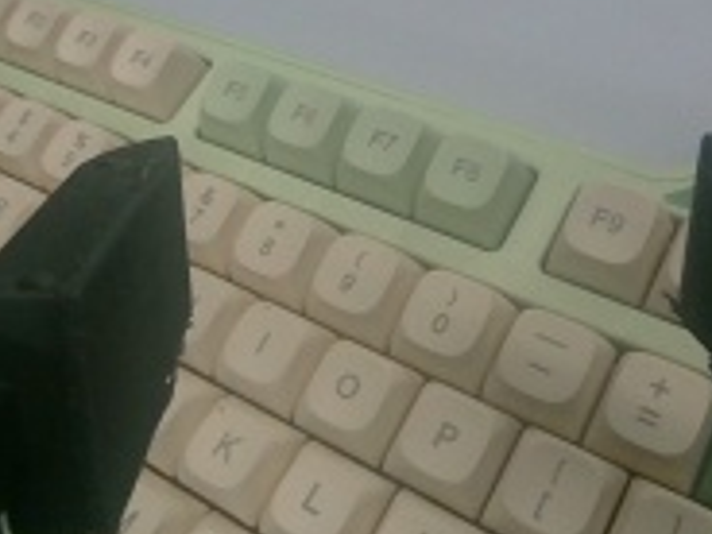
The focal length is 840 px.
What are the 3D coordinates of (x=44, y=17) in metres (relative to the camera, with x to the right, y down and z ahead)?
(-0.078, -0.063, 0.209)

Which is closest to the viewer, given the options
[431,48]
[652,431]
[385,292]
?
[652,431]

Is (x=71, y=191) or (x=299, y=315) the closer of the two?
(x=71, y=191)

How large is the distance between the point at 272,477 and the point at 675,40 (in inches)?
5.95

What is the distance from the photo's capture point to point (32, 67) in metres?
0.210

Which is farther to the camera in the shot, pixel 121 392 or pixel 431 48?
pixel 431 48

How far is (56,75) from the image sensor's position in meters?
0.207

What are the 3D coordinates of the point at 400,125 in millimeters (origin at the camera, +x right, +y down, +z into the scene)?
(9, -28, 165)

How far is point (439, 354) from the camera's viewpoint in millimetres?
145

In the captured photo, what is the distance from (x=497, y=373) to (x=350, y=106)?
64 millimetres

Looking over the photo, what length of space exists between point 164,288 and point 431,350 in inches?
2.56

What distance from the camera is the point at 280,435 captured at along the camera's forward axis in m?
0.148

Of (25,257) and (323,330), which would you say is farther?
(323,330)

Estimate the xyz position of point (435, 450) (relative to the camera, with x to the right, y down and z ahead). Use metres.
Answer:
(0.013, 0.030, 0.139)

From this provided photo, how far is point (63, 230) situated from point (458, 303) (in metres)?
0.082

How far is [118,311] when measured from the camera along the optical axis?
3.08 inches

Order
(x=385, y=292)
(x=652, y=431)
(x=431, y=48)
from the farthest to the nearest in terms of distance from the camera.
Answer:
1. (x=431, y=48)
2. (x=385, y=292)
3. (x=652, y=431)

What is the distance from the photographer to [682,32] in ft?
0.701

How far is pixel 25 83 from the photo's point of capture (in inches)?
8.32

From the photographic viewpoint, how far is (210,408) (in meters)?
0.154

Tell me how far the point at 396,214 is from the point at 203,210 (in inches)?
1.54

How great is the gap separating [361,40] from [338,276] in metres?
0.105

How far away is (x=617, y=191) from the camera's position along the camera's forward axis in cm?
14.7
